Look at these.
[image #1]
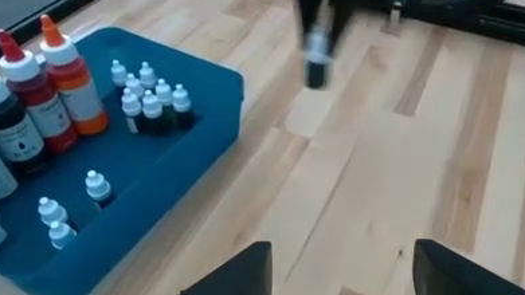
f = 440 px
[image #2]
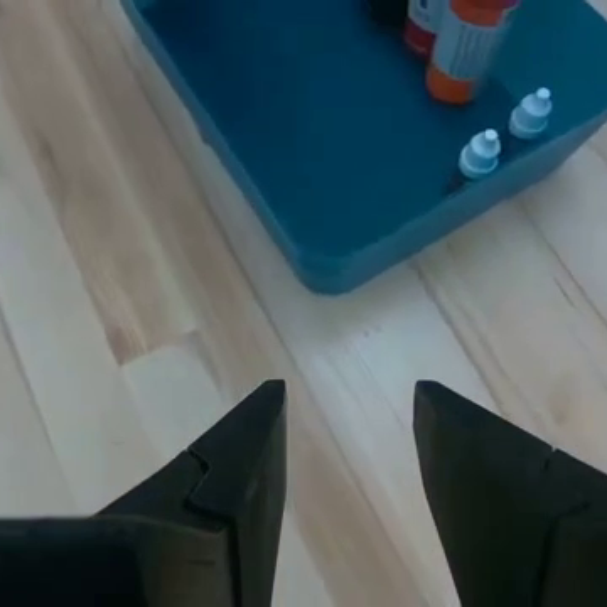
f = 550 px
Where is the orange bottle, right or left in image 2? right
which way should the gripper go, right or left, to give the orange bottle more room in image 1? right
